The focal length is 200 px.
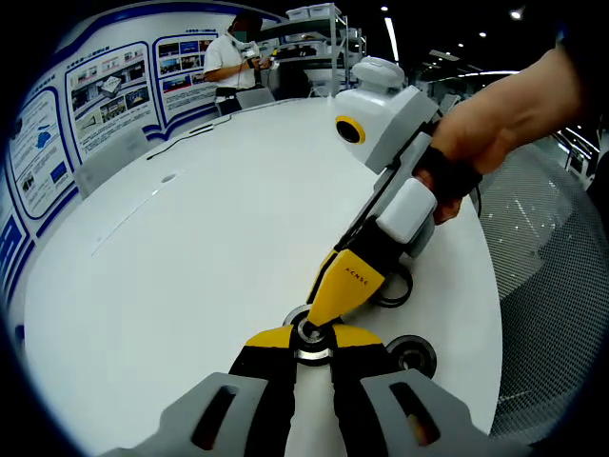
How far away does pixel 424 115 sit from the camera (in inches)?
3.87

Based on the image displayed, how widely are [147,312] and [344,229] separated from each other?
8.98 inches

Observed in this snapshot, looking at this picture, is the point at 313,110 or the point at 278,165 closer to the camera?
the point at 278,165

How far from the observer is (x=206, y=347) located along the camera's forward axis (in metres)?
0.13

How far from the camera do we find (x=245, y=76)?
3.679ft

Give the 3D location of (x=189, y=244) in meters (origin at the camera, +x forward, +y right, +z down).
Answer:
(0.210, -0.142, 0.012)

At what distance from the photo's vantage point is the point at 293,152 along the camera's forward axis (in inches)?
15.42

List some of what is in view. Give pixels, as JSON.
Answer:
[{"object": "loose rubber ring", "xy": [392, 300]}]

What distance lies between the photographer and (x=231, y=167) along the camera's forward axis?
362 mm

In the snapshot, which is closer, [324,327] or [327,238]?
[324,327]

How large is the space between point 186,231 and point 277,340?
205 millimetres

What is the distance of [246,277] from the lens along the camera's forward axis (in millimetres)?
176

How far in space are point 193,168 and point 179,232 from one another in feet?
0.78

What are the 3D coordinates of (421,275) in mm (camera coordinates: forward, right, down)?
(167, 105, 39)

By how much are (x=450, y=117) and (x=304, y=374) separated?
20.5 centimetres

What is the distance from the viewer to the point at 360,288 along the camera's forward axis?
104 mm

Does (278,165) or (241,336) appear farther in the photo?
(278,165)

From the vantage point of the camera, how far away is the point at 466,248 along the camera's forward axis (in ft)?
0.61
